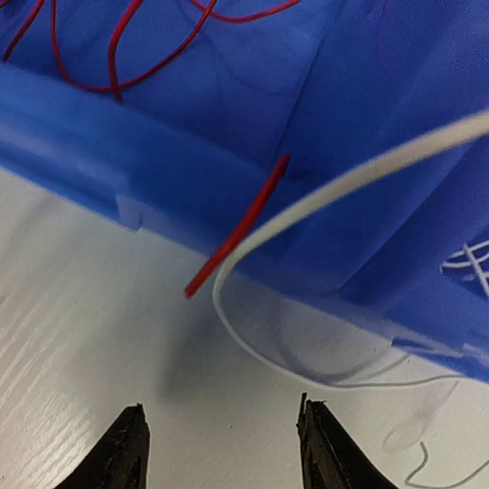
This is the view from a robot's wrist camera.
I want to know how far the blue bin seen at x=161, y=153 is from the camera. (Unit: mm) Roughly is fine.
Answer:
57
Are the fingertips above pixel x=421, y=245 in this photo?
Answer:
no
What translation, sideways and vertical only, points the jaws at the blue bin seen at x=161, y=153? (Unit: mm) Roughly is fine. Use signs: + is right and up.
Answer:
-10, 77
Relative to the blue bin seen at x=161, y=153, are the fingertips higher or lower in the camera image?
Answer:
lower
